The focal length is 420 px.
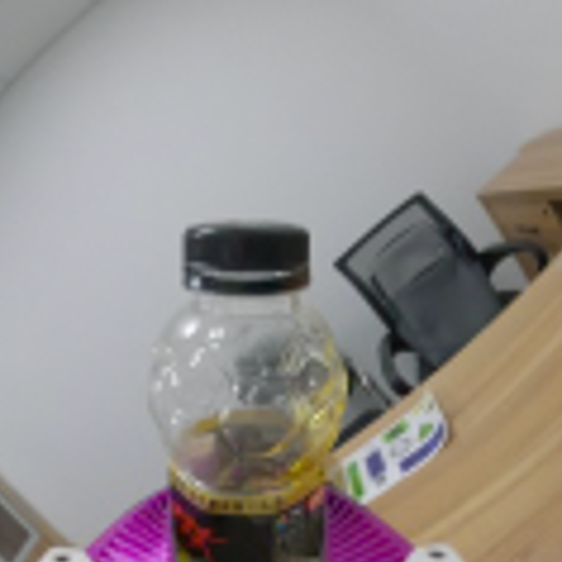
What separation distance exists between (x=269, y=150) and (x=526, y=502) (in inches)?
63.41

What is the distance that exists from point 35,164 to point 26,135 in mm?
174

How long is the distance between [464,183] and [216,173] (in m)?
1.098

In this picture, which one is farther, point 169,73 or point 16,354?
point 16,354

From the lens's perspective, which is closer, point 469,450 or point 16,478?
point 469,450

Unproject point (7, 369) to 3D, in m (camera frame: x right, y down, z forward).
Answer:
(-1.417, 0.422, 1.785)

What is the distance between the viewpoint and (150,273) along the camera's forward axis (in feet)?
5.754

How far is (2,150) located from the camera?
166.4 centimetres

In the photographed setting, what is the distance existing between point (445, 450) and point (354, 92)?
1591 millimetres

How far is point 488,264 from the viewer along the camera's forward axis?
130.4cm

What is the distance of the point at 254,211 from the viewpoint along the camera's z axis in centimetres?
173.4

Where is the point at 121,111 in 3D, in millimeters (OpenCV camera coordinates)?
(-696, -783, 1670)

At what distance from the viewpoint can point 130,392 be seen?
71.26 inches

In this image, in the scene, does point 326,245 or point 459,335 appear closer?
point 459,335

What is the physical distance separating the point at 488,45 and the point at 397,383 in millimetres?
1331

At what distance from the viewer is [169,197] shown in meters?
1.720

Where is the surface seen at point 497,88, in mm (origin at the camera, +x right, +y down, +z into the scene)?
(926, -846, 1446)

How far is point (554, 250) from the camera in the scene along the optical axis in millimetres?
1133

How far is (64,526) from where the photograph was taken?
1892mm

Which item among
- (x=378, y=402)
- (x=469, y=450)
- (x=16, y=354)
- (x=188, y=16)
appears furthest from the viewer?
(x=16, y=354)

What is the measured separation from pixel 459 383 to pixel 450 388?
0.71 inches

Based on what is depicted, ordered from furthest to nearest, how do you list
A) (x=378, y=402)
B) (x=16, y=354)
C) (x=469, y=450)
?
(x=16, y=354) > (x=378, y=402) > (x=469, y=450)

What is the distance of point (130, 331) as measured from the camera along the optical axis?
177.9 cm
